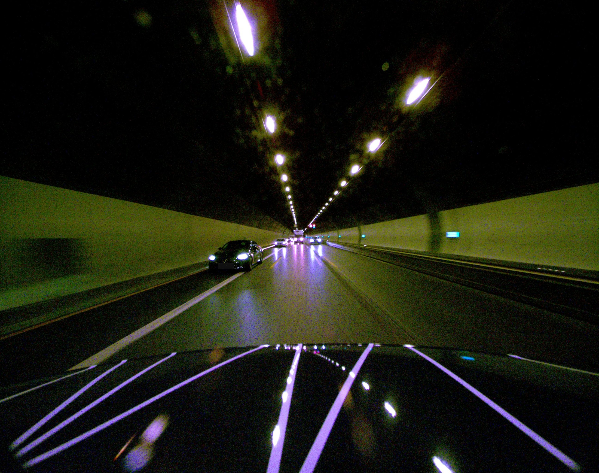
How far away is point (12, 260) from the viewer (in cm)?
493

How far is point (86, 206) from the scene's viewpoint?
258 inches

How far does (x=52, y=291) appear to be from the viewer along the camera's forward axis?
5.53 meters

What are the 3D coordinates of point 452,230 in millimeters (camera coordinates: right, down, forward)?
(10076, -552, 13943)

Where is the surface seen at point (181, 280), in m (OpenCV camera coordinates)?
(-4.98, 1.74, 8.77)

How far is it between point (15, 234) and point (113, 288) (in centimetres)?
281

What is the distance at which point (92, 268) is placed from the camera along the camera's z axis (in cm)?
671

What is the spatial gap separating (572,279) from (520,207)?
4.20 metres

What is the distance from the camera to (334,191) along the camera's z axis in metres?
28.4

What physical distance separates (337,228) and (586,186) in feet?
161

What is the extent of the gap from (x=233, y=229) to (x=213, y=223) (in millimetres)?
4765

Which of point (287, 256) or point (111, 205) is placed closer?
point (111, 205)

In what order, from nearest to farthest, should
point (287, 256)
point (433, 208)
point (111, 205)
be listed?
point (111, 205)
point (433, 208)
point (287, 256)

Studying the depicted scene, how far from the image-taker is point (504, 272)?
27.2 ft

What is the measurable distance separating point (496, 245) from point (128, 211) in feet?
55.7

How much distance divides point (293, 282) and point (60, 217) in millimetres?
7137

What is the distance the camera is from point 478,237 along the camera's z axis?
12.0m

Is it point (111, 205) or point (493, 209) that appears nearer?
point (111, 205)

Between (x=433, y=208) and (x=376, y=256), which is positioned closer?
(x=376, y=256)

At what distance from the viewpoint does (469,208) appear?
12140 mm

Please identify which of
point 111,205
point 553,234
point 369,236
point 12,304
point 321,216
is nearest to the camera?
point 12,304

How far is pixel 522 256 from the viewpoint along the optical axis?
9.44m

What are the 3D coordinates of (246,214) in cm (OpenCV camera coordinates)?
(-596, -272, 2330)
